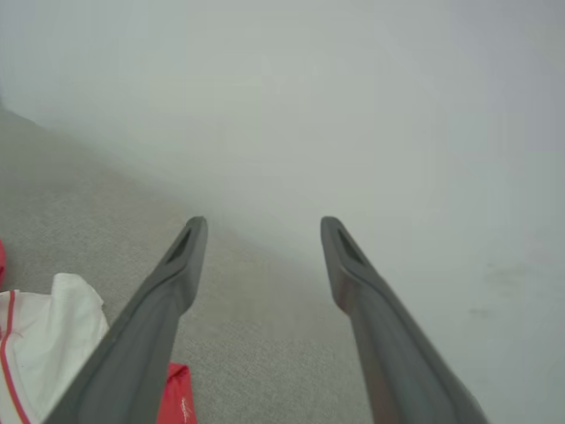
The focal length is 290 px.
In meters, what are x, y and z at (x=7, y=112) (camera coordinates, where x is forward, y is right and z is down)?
(0.515, -0.552, -0.200)

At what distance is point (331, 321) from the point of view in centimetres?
41.7

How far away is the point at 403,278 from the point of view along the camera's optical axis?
595mm

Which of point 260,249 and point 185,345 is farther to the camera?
point 260,249

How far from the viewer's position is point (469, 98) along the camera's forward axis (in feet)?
1.48

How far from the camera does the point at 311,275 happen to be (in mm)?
659

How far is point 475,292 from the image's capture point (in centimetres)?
56.0

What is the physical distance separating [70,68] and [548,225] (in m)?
1.05

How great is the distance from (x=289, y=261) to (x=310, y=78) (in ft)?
1.26

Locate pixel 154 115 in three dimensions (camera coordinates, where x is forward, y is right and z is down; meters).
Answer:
(0.632, -0.293, -0.223)

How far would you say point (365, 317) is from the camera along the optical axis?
2.91 inches

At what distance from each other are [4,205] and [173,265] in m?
0.40

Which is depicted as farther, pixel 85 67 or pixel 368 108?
pixel 85 67

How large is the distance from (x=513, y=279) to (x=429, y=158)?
0.27m

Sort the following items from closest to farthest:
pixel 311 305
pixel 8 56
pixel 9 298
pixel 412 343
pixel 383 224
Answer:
pixel 412 343 → pixel 9 298 → pixel 311 305 → pixel 383 224 → pixel 8 56

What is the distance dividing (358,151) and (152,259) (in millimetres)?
389

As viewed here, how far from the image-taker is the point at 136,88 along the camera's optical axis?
620 millimetres

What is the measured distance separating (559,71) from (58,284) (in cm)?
67.7

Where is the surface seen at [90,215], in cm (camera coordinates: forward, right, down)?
(37.9, -26.8, 0.5)

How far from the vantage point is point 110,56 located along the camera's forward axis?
0.61 meters

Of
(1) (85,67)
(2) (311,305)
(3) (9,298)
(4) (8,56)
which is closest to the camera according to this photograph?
(3) (9,298)

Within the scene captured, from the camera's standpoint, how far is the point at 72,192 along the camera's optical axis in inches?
15.72

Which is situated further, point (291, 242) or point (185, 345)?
point (291, 242)
